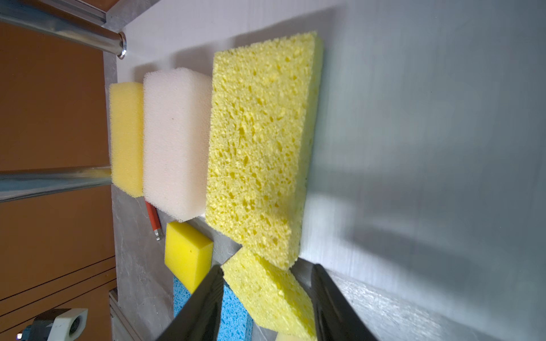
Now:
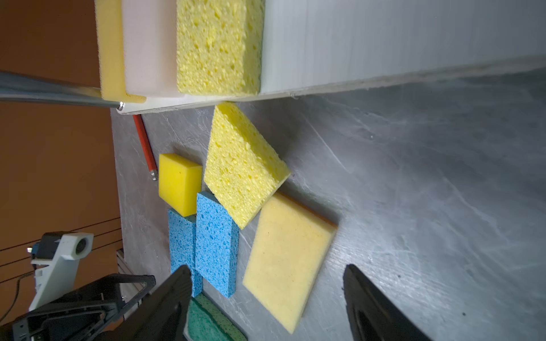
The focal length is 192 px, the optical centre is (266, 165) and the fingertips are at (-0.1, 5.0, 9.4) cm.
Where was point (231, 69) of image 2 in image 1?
[273, 243]
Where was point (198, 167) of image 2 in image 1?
[210, 245]
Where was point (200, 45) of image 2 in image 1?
[236, 198]
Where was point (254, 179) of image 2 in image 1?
[284, 317]
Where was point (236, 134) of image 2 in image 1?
[268, 278]
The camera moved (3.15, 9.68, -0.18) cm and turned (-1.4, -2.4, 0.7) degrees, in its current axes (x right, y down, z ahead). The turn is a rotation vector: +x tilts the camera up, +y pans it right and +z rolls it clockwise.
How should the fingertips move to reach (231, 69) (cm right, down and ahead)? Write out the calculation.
Match in image 1: (273, 243)
Lens distortion: small
With the camera's turn undone = (273, 243) rotated by (1.4, 2.4, -0.7) degrees = (282, 238)
Shift in y = 238 - 69 = 169 px
Pixels from centre = 238 - 165 = 73 px
Depth = (focal length · move down - pixels from centre · move ahead) / shift = (192 · 9.68 - 73 · (-0.18)) / 169 = (1858.56 - (-13.14)) / 169 = 1871.7 / 169 = 11.1 cm
Right of the camera ≈ -2.0 cm
Down from the camera ≈ -5.2 cm
Offset = (right, down, depth) - fingertips = (-2.0, -5.2, 11.1) - (-0.1, 5.0, 9.4) = (-1.9, -10.2, 1.7) cm
Would closing now pinch that exact spot? no
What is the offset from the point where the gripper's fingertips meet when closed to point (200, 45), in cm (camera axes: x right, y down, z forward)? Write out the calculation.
Match in image 1: (236, 198)
Lens distortion: small
With the camera's turn undone = (236, 198) rotated by (1.4, 2.4, -0.7) degrees = (245, 193)
Shift in y = 193 - 45 = 148 px
Pixels from centre = 193 - 165 = 28 px
Depth = (focal length · move down - pixels from centre · move ahead) / shift = (192 · 9.68 - 28 · (-0.18)) / 148 = (1858.56 - (-5.04)) / 148 = 1863.6 / 148 = 12.6 cm
Right of the camera ≈ -4.3 cm
Down from the camera ≈ -7.4 cm
Offset = (right, down, depth) - fingertips = (-4.3, -7.4, 12.6) - (-0.1, 5.0, 9.4) = (-4.2, -12.4, 3.2) cm
Would closing now pinch that exact spot? no
